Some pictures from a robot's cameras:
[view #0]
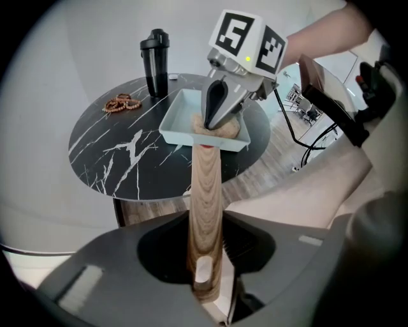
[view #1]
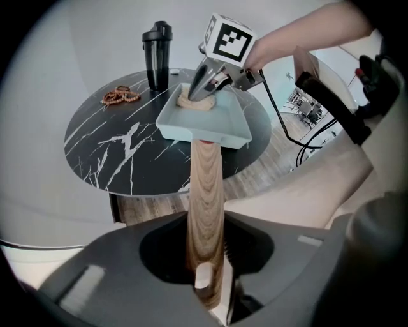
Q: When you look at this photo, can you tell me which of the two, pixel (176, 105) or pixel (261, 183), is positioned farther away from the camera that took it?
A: Pixel (261, 183)
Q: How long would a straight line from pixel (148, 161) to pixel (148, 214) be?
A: 79 centimeters
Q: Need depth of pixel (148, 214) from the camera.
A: 68 centimeters
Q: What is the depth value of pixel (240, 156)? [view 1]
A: 18 centimeters
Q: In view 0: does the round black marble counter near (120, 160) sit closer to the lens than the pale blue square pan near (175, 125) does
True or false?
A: True
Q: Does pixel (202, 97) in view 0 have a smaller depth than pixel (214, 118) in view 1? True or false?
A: True
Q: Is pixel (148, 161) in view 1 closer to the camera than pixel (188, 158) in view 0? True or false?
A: True
